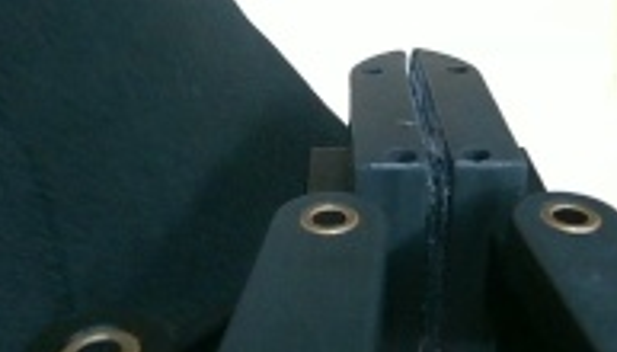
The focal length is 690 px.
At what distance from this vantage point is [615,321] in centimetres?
6.0

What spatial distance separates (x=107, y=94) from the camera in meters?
0.120

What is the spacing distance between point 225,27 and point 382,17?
1.42 inches

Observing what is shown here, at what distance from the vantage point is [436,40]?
155mm

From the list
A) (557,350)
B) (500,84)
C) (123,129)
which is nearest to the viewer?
(557,350)

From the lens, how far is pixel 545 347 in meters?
0.069

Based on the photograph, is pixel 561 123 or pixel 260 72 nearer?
pixel 260 72

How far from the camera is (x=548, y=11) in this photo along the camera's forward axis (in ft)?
0.558

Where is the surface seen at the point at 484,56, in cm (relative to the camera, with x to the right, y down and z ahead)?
(4.1, -2.8, 15.8)

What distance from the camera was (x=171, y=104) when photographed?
12.2cm

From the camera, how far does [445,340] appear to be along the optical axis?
0.091 meters

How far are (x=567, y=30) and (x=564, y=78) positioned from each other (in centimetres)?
1.5

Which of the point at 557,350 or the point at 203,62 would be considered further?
the point at 203,62

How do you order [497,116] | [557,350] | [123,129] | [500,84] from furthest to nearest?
[500,84]
[123,129]
[497,116]
[557,350]

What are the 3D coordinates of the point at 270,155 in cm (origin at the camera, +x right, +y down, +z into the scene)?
(-0.7, -0.4, 12.5)

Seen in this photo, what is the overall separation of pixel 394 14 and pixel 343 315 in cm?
10.5

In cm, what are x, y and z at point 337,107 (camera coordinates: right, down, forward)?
(0.6, -1.3, 13.3)

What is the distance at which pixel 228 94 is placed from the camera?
12.6cm

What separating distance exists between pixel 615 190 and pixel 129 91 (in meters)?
0.109

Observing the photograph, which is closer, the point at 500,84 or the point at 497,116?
the point at 497,116

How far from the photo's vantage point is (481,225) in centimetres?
8.4

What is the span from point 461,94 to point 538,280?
38 millimetres
